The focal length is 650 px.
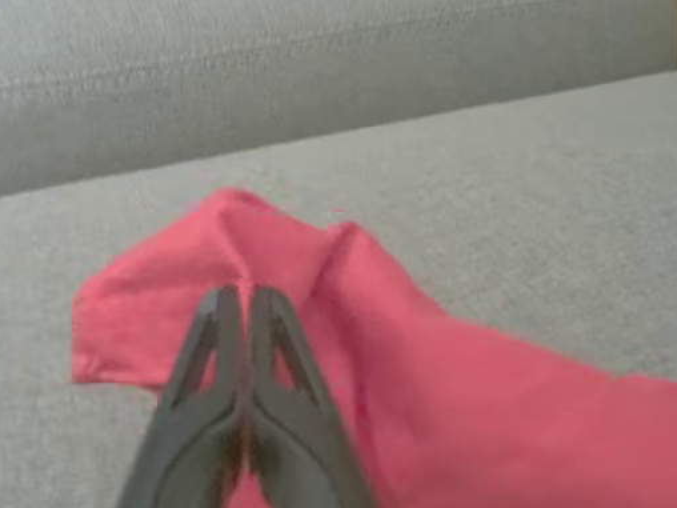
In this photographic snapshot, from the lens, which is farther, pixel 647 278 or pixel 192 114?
pixel 192 114

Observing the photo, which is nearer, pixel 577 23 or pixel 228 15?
pixel 228 15

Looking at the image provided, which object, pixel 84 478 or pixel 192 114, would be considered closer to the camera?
pixel 84 478

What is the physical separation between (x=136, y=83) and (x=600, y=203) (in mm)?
251

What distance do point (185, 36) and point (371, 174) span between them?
181 millimetres

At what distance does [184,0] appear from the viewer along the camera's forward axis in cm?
38.0

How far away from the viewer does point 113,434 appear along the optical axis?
0.536 feet

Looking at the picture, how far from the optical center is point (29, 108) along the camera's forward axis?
34.5 centimetres

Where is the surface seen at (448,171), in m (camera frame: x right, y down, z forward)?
(0.041, -0.032, 0.258)

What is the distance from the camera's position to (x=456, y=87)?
0.437m

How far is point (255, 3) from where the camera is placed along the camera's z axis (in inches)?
15.33

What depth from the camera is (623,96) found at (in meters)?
0.308

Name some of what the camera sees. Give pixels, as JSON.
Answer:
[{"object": "garment", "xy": [523, 491]}]

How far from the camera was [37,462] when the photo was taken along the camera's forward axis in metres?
0.156

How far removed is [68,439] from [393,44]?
325mm

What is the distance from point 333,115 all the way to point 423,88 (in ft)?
0.204

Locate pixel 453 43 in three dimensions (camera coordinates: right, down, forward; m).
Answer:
(0.072, -0.134, 0.427)

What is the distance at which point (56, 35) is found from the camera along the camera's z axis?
355 mm
